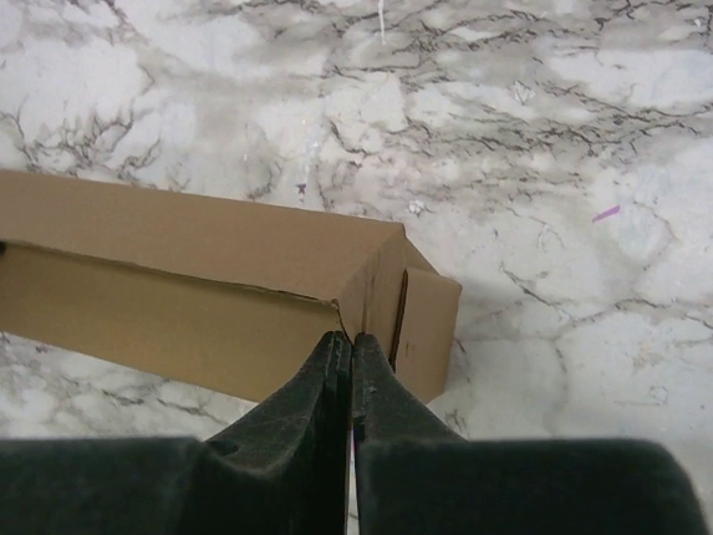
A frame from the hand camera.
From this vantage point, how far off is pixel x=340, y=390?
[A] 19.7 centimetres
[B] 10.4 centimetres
[B] 10.4 centimetres

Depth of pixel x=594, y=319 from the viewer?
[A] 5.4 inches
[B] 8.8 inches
[B] 8.8 inches

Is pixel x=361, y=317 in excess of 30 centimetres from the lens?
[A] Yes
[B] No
[B] No

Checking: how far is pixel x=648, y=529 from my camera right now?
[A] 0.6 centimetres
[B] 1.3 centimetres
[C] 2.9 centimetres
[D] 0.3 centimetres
[C] 2.9 centimetres

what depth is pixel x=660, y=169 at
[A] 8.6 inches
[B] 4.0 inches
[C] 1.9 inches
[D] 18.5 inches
[A] 8.6 inches

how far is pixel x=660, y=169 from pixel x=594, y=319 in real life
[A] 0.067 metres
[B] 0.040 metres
[A] 0.067 metres

